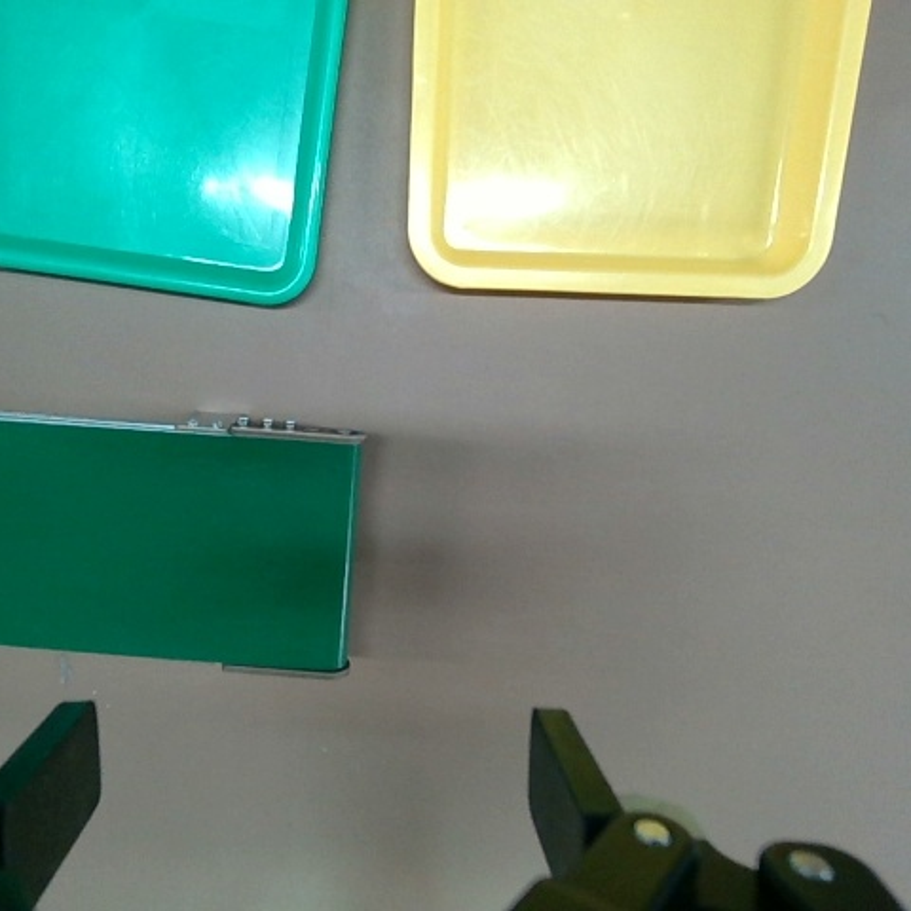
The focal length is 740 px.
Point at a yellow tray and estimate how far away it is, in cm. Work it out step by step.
Pixel: (612, 279)
Edge pixels: (410, 149), (847, 149)
Span in the image = 847 - 410 = 437 px
True span ≈ 26.6 cm
Distance = focal length * true span / span in the image = 740 * 26.6 / 437 = 45.0 cm
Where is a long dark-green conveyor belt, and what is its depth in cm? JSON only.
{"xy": [42, 551], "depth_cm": 46.0}
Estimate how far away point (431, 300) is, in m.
0.491
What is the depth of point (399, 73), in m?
0.463
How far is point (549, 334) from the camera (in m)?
0.494
